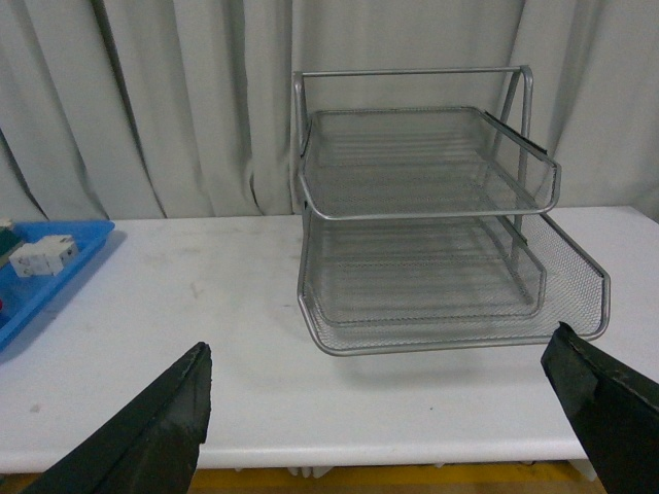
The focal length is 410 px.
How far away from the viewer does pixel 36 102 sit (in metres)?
0.613

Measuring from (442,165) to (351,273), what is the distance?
265 mm

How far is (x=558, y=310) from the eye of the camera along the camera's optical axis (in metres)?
0.368

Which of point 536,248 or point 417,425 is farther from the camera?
point 536,248

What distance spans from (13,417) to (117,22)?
0.506 meters

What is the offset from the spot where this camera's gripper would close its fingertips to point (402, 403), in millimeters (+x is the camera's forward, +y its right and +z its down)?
(302, 63, 127)

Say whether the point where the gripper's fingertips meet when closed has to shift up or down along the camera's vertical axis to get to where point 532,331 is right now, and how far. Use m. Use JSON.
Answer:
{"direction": "down", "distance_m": 0.044}

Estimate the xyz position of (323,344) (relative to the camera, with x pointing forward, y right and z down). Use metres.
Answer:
(0.327, -0.005, 0.073)

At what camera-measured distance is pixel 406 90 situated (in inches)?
24.87

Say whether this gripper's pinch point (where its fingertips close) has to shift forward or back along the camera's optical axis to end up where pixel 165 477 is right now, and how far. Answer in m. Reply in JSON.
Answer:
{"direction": "back", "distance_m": 0.024}

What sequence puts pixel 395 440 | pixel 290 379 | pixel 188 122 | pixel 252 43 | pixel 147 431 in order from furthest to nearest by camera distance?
pixel 188 122
pixel 252 43
pixel 290 379
pixel 395 440
pixel 147 431

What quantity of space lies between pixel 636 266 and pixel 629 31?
334 millimetres

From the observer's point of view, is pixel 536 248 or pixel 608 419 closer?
pixel 608 419

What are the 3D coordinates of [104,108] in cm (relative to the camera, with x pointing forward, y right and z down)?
(62.1, -34.5, -22.0)

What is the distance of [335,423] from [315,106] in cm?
46.4

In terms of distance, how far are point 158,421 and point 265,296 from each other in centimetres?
48.5

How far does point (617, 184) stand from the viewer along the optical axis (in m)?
0.724

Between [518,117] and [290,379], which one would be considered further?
[518,117]

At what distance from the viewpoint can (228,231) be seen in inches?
27.97

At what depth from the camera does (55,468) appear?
0.063 metres

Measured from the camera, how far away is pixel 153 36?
22.72 inches

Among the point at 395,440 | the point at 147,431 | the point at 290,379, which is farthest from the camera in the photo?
the point at 290,379

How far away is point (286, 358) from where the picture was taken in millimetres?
458

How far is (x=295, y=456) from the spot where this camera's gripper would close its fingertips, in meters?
0.313

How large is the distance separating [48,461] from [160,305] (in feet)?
0.710

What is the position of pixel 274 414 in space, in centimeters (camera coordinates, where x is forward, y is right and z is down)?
(39.6, -5.4, 15.7)

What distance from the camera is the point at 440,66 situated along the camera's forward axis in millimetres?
614
